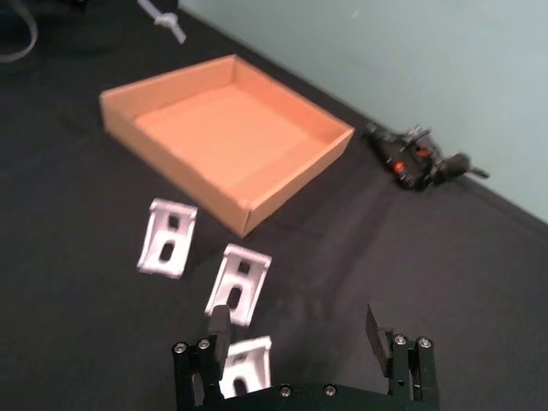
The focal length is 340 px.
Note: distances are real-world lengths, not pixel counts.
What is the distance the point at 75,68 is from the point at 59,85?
4.5cm

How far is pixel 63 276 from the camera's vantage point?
24.7cm

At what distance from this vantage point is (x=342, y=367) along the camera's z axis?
25.5 centimetres

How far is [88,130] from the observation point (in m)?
0.35

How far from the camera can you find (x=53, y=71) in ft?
1.33

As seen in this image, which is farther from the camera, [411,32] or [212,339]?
[411,32]

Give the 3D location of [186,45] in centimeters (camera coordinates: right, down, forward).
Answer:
(-14.0, -25.7, 53.7)

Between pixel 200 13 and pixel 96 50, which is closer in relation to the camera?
pixel 96 50

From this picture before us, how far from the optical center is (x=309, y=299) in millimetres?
288

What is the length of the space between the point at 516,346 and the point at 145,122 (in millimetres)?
443

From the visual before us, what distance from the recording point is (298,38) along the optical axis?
2.752 feet

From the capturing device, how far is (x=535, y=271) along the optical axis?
1.273 feet

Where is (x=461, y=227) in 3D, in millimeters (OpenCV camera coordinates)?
(227, 26, 406)

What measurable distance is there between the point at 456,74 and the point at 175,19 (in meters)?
0.56

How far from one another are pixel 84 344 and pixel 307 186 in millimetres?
259

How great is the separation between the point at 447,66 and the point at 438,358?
0.62m

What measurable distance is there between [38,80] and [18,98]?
39 millimetres

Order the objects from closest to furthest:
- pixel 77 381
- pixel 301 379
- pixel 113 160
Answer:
1. pixel 77 381
2. pixel 301 379
3. pixel 113 160

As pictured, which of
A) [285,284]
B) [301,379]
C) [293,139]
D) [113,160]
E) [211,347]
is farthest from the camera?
[293,139]

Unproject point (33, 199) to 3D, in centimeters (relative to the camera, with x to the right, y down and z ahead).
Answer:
(-20.3, -0.5, 28.3)

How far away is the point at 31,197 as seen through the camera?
284 mm

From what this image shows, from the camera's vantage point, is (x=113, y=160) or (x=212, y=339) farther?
(x=113, y=160)

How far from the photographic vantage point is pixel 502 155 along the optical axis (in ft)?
2.35
